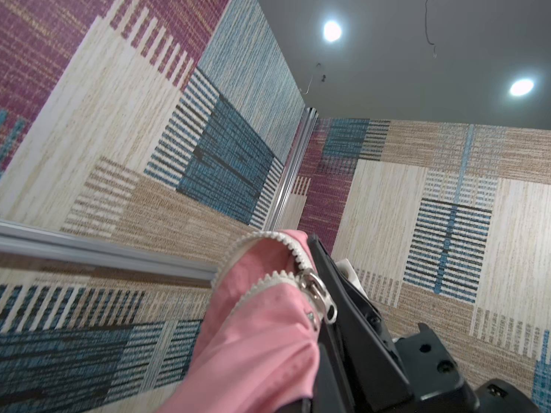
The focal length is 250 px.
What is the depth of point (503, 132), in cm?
63.9
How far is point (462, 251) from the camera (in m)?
0.60
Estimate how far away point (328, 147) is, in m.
0.83
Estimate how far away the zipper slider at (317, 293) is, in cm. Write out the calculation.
Actual size ~ 2.8 cm
Edges: (301, 271), (336, 319)
Apparent size = sqrt((336 - 301)**2 + (319 - 271)**2) = 59 px
Depth = focal length * actual size / apparent size = 250 * 2.8 / 59 = 11.9 cm
